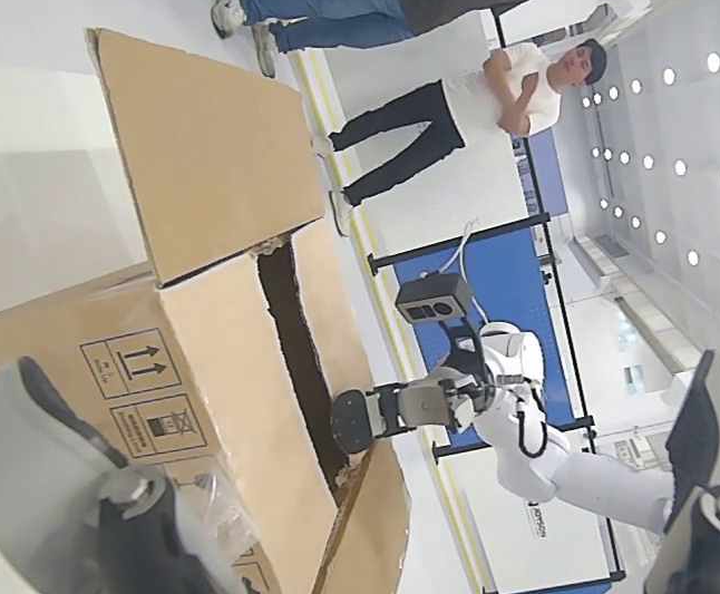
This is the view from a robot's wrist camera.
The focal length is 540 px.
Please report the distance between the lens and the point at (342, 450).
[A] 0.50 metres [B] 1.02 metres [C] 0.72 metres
A

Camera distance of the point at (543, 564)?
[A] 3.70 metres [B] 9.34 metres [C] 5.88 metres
A

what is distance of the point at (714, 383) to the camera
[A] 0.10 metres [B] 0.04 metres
A

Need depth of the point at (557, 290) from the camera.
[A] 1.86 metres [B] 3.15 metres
B

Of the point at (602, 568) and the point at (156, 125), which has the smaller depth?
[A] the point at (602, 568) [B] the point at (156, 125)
B

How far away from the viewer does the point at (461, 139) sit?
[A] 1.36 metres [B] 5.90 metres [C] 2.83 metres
C

